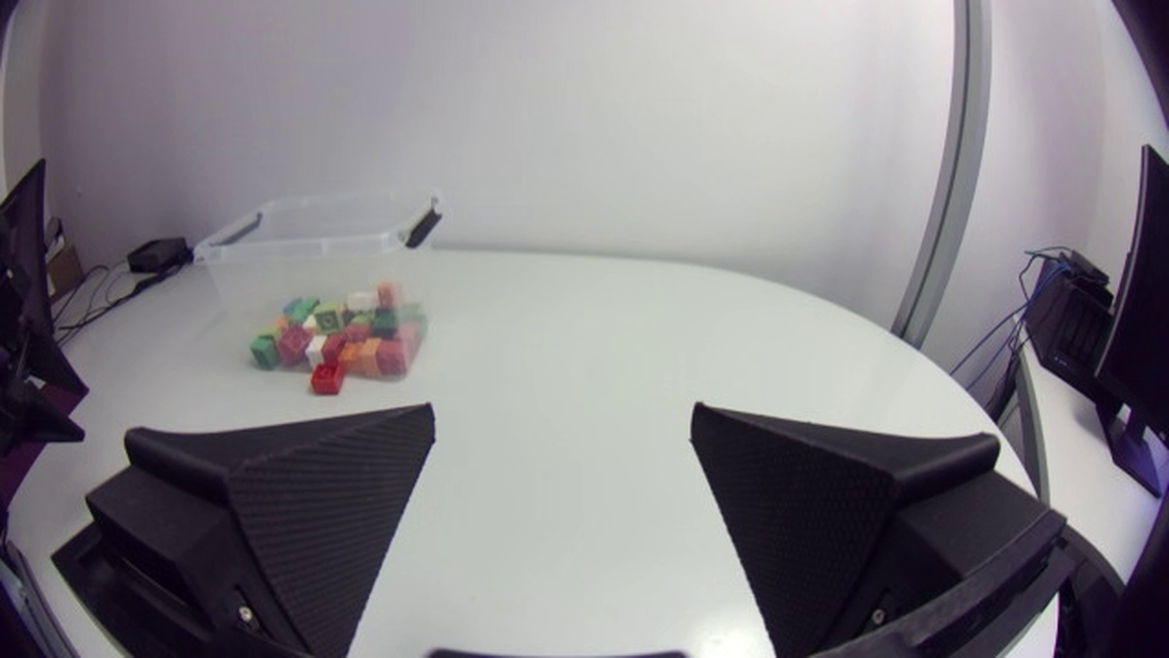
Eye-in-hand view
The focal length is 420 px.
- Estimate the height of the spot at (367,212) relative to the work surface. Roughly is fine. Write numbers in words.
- Fifteen centimetres.
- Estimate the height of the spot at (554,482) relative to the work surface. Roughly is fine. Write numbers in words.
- Zero centimetres.
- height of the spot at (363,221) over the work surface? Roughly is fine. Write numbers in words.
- Fourteen centimetres.
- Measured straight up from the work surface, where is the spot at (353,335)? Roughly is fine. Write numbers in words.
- Six centimetres.
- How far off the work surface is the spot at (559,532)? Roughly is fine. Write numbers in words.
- Zero centimetres.
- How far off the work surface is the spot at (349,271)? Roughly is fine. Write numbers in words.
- Fourteen centimetres.
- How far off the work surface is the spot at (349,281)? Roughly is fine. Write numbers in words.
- Thirteen centimetres.
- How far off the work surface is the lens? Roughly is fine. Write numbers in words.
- Thirty centimetres.
